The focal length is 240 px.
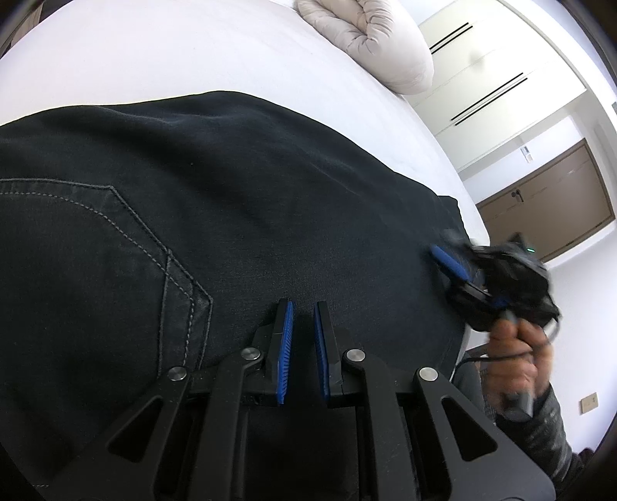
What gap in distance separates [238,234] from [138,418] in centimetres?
9.7

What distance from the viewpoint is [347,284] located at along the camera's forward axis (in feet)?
0.498

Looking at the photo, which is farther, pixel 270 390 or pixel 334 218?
pixel 334 218

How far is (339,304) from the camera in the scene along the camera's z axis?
14.3 cm

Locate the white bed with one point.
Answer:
[154, 58]

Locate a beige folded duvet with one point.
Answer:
[370, 42]

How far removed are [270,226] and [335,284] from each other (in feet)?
0.175

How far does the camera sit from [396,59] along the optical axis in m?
0.691

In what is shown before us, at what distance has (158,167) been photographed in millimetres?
107

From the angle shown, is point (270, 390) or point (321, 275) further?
point (321, 275)

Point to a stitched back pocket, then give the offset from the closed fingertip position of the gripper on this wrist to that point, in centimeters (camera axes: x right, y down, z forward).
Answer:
(96, 251), offset (-8.9, -3.4, -5.5)

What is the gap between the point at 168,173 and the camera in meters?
0.109

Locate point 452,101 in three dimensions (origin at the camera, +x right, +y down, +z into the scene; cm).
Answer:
(173.5, -173.1, 199.3)

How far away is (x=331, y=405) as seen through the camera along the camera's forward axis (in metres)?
0.065

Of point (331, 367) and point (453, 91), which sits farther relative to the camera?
point (453, 91)

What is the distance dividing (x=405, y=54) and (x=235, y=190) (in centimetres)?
105.0

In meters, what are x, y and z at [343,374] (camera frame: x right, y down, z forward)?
(0.013, 0.042, 0.073)

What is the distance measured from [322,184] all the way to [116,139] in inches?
5.57

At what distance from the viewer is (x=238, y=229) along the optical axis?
0.399ft

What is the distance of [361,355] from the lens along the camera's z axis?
79 millimetres

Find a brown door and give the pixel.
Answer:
(548, 200)
